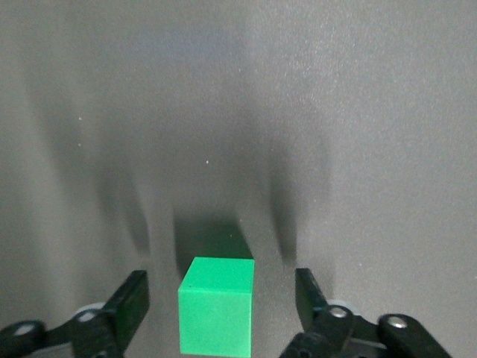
how to center the jaws on the green cube? left or right, up or down, how much
Reply in plain English.
Answer: You point straight at the green cube after moving 0.0 in to the left and 0.6 in up.
The green cube — depth? Reply in plain English.
Answer: Seen from the camera, the green cube lies at a depth of 5.3 in.
